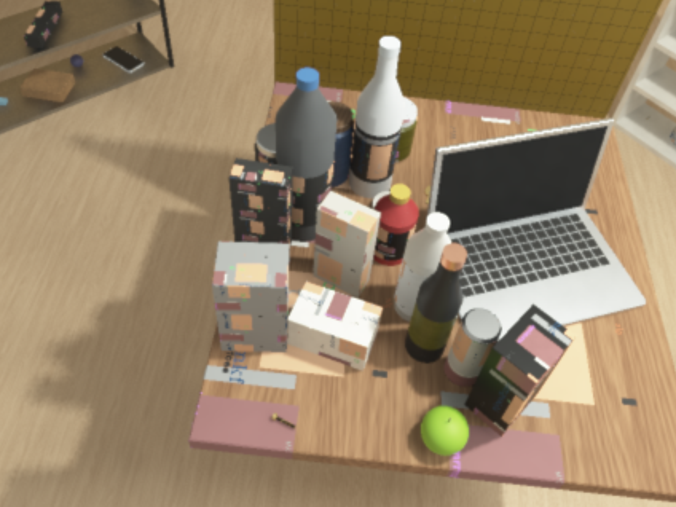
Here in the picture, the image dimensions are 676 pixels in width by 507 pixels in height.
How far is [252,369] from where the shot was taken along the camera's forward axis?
969mm

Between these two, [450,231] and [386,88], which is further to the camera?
[450,231]

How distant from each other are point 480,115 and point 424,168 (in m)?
0.20

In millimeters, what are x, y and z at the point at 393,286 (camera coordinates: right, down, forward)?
(87, 51, 1068)

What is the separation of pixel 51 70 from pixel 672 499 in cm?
210.4

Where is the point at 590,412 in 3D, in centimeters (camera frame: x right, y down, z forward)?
(35.8, 22.4, 96.1)

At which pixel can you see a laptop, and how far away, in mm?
[531, 225], 1144 mm

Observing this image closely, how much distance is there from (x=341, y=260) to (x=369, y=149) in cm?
20.4

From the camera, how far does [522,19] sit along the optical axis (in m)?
1.24

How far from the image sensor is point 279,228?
1.02 metres

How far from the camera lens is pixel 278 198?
3.152ft

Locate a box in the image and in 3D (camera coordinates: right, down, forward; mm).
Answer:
(518, 369), at (216, 137, 808)

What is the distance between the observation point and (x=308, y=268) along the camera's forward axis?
107.8 centimetres

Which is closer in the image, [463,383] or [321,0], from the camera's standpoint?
[463,383]

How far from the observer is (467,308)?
1.04m

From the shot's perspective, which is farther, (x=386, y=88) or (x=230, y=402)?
(x=386, y=88)

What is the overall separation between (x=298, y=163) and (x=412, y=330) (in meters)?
0.29

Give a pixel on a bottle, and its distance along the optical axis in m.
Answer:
(420,262), 0.916 m

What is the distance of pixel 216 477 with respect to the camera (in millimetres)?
1500

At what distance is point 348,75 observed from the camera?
1.38 metres
